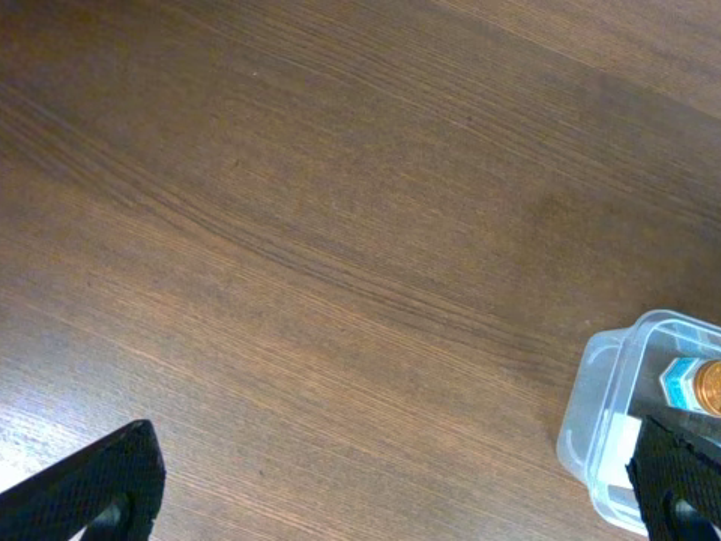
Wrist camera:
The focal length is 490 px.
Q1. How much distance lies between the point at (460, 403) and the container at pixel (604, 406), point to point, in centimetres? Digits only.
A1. 12

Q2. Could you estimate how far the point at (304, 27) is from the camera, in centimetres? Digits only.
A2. 43

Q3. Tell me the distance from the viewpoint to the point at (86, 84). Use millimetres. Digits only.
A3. 432

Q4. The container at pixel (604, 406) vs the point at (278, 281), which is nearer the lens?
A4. container at pixel (604, 406)

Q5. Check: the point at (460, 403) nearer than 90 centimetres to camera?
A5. Yes.

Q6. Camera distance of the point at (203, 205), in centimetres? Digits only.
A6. 41

